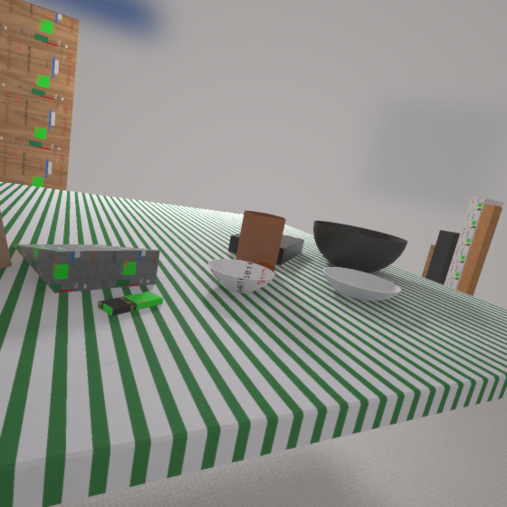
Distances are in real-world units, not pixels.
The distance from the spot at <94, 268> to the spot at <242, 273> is 8.0 inches.
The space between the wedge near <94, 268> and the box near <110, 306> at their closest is 1.4 inches.
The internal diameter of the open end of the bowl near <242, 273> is 3.5 inches.
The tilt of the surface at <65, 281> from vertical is 0 deg.
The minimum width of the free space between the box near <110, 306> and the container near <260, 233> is 8.3 inches.
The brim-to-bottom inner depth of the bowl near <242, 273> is 0.9 inches.
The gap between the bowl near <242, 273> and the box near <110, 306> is 3.4 inches.
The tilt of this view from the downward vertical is 78 deg.
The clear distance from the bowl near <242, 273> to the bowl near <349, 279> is 3.8 inches.
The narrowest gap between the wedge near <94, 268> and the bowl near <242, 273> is 2.6 inches.
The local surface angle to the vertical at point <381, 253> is 19 deg.
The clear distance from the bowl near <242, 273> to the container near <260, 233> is 1.8 inches.
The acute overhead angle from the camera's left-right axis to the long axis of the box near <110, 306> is 55 deg.
